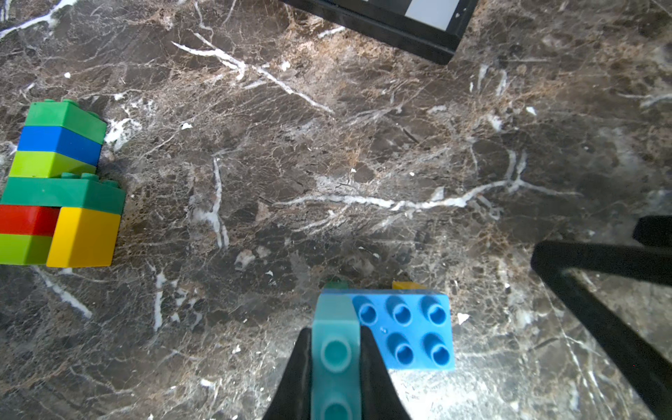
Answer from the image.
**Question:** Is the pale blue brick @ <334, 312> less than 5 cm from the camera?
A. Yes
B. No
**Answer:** B.

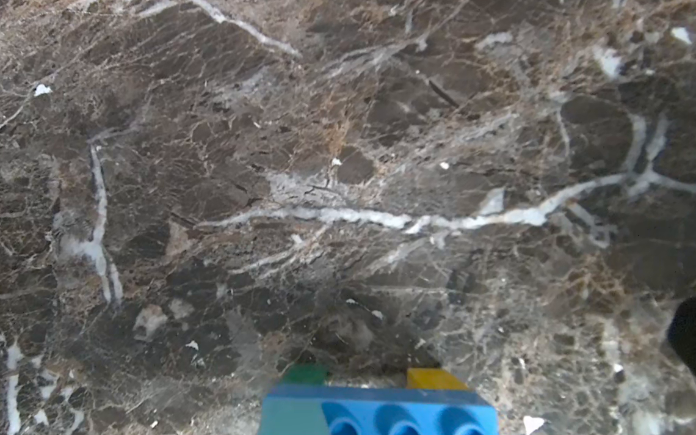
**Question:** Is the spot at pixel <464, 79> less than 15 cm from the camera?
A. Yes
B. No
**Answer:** B.

